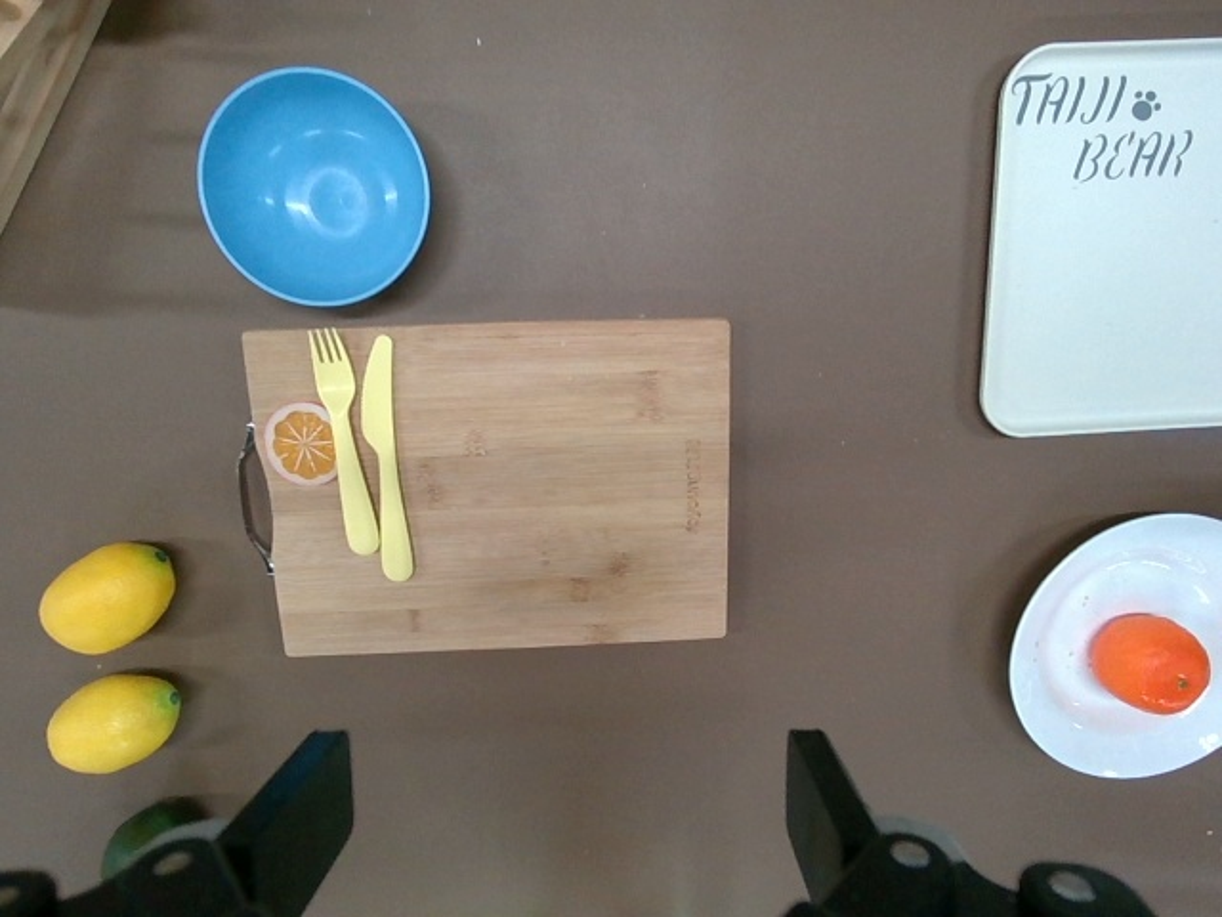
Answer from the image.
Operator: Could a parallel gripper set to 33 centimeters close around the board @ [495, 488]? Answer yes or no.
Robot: yes
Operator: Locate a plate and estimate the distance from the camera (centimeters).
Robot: [1054, 661], 59 centimeters
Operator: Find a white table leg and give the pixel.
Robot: I can't see the white table leg here.
